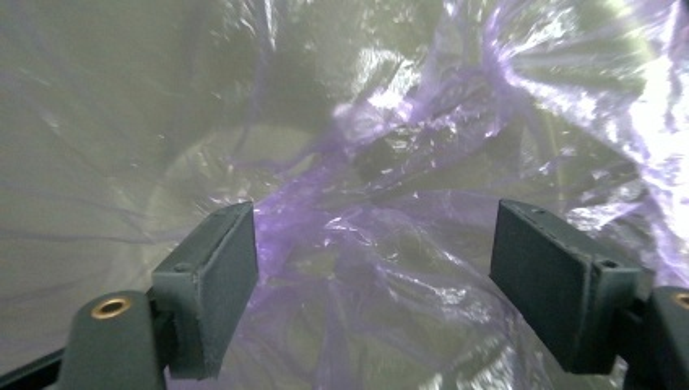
> How far back from the lens is the point at x=543, y=329? Use a full sentence.
Seen from the camera, the point at x=543, y=329 lies at a depth of 79 mm.
> The point at x=574, y=239 — depth? Use a full sentence.
The camera depth at the point at x=574, y=239 is 75 mm.
> How far into the scene is the point at x=189, y=333, counting from the camera? Use a full sentence.
The point at x=189, y=333 sits 67 mm from the camera.
> closest to cam between the point at x=281, y=169 and the point at x=205, y=299? Use a full sentence.
Between the point at x=281, y=169 and the point at x=205, y=299, the one more in the foreground is the point at x=205, y=299.
> What's the distance between the point at x=205, y=299 and the point at x=574, y=239? Use a full sentence.
The distance separating the point at x=205, y=299 and the point at x=574, y=239 is roughly 77 mm.
